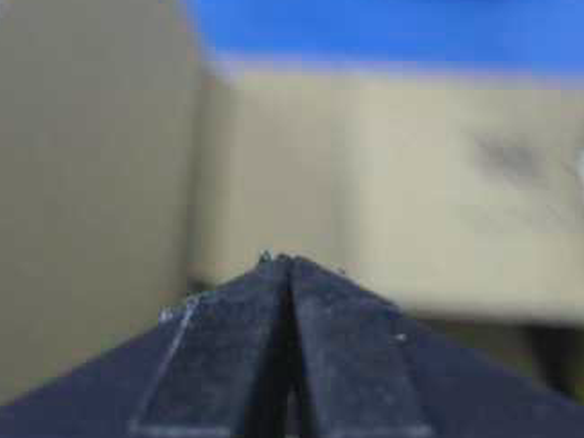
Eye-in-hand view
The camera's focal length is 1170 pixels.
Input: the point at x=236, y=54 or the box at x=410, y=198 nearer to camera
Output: The box at x=410, y=198 is nearer the lens.
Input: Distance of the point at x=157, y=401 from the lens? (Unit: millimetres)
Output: Looks like 104 mm.
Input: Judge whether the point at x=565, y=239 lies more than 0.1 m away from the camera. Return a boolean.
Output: True
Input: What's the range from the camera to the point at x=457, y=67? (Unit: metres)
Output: Depth: 0.594 m.
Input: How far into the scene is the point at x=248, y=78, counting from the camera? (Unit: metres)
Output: It's roughly 0.389 m from the lens.
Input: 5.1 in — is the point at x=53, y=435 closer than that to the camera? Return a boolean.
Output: True
